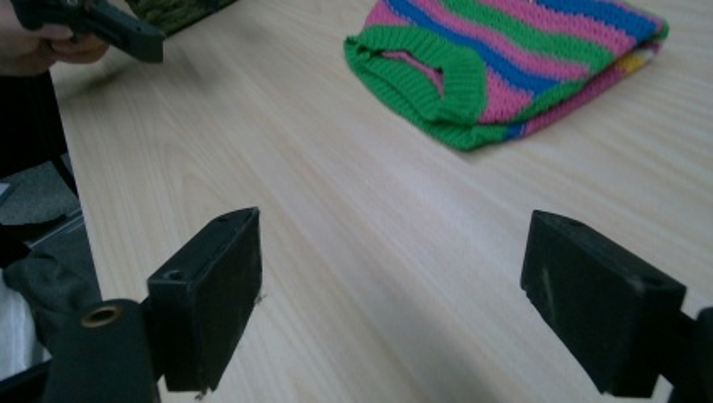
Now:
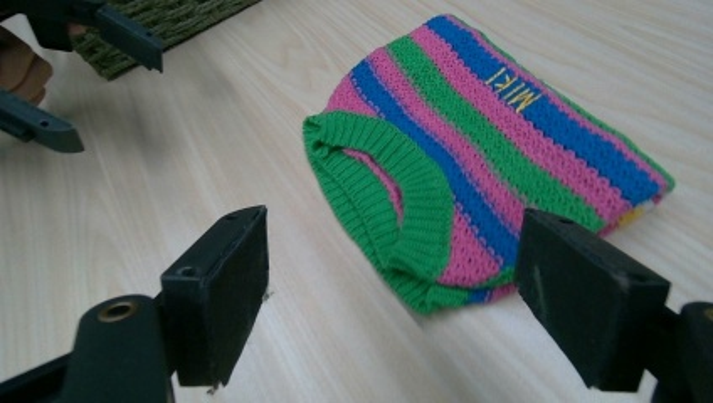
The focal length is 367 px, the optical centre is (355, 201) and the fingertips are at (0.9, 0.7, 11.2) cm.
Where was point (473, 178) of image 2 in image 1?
[499, 51]
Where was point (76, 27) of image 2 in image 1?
out of view
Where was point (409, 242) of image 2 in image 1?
[452, 96]
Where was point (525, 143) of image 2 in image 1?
[540, 20]
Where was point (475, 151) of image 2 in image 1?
[497, 34]
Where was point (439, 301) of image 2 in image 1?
[483, 134]
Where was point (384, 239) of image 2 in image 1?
[427, 106]
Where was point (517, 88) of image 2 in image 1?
out of view
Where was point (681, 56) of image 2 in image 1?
out of view
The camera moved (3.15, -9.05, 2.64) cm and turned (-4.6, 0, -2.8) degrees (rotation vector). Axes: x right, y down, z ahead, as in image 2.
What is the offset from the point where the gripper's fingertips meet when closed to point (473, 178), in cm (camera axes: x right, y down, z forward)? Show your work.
Same point in image 1: (499, 51)
Lens distortion: small
With the camera's turn undone = (499, 51) rotated by (4.6, 0, 2.8) degrees = (512, 23)
Parallax in y = 23 - 178 = -155 px
Pixels from centre = 23 - 201 = -178 px
Depth = (focal length * move down - pixels from centre * move ahead) / parallax = (367 * (-9.05) - (-178) * 2.64) / (-155) = (-3321.35 - (-469.92)) / (-155) = -2851.43 / (-155) = 18.4 cm
Right of the camera = (x - centre x) * depth / focal length = (473 - 355) * 18.4 / 367 = 5.9 cm
Down from the camera = (y - centre y) * depth / focal length = (178 - 201) * 18.4 / 367 = -1.2 cm
From the fingertips = (right, down, depth) - fingertips = (5.9, -1.2, 18.4) - (0.9, 0.7, 11.2) = (5.0, -1.9, 7.2) cm
Is that point where the fingertips would close? no
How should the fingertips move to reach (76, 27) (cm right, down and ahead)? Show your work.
Same point in image 1: out of view, so can't triangulate
Depth ≈ 23.3 cm
Right of the camera ≈ -17.9 cm
Down from the camera ≈ -11.2 cm
From the fingertips = (right, down, depth) - fingertips = (-17.9, -11.2, 23.3) - (0.9, 0.7, 11.2) = (-18.8, -11.9, 12.1) cm
Is that point where the fingertips would close? no
